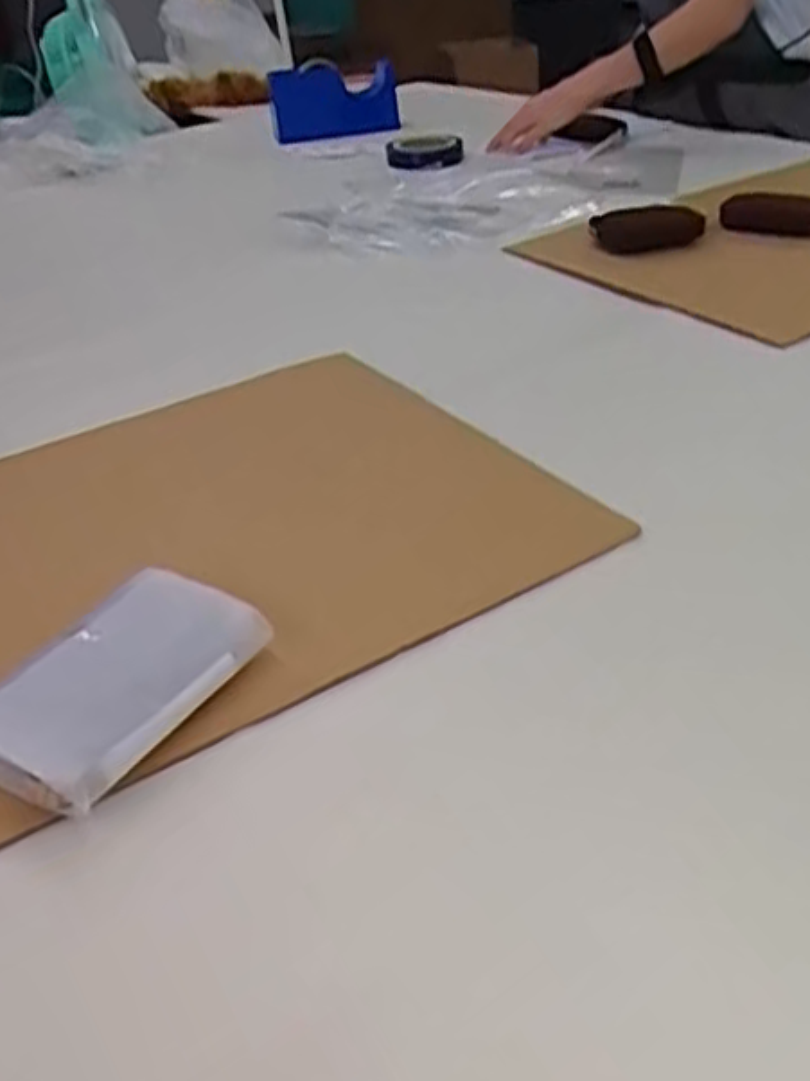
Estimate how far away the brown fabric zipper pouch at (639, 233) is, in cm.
106.5
